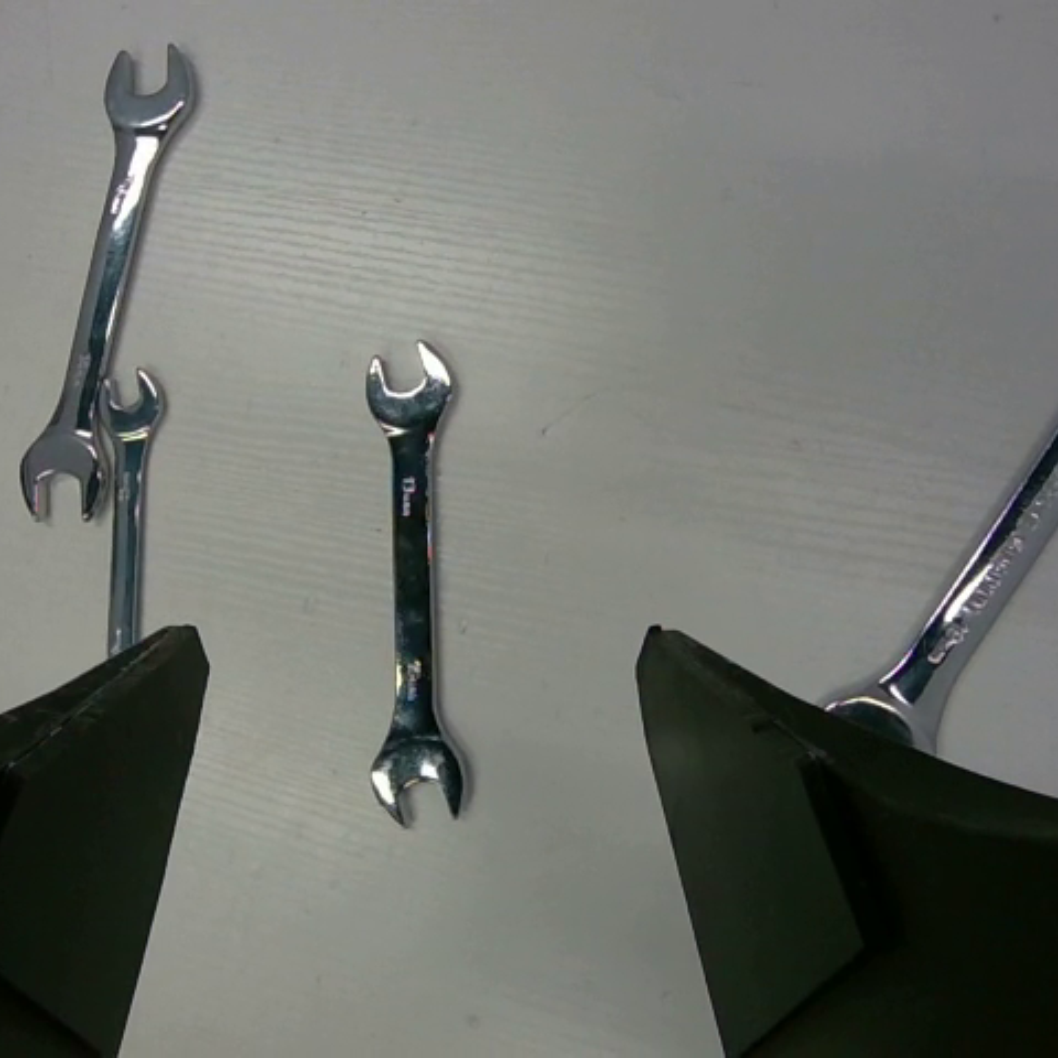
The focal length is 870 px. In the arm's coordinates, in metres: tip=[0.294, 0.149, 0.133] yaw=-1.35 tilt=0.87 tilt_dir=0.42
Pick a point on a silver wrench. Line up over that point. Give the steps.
Silver wrench: pixel (411, 574)
Spot straight below the gripper: (517, 588)
Offset right in the picture: about -0.035 m
Offset up in the picture: about 0.004 m
Picture right, in the arm's axes = (cos(yaw), sin(yaw)) = (cos(-1.35), sin(-1.35)) = (0.219, -0.976)
Picture up, in the arm's axes = (-sin(yaw), cos(yaw)) = (0.976, 0.219)
Move = offset right * picture right + offset up * picture up = -0.035 * (0.219, -0.976) + 0.004 * (0.976, 0.219) = (-0.004, 0.035) m
Target = tip + move = (0.294, 0.149) + (-0.004, 0.035) = (0.290, 0.184) m
Distance to move = sqrt((-0.004)^2 + 0.035^2) = 0.035 m
Lined up already (within 0.02 m)? 0.035 >= 0.02, so no
